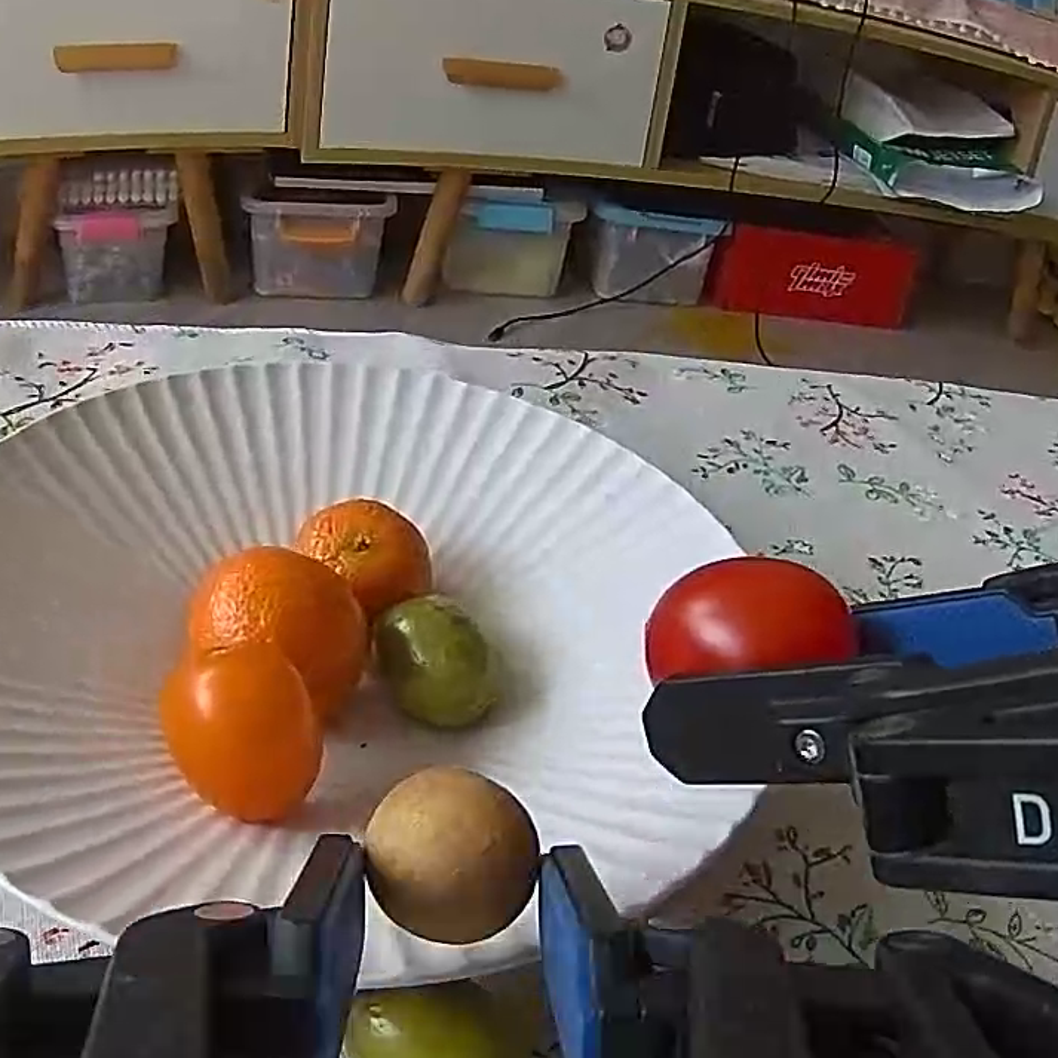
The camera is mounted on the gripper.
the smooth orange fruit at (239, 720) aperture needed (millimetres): 31
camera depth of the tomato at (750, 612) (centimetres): 18.2
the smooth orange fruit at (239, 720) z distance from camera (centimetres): 21.7
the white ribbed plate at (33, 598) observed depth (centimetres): 25.7
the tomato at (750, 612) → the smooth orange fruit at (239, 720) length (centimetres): 10.1
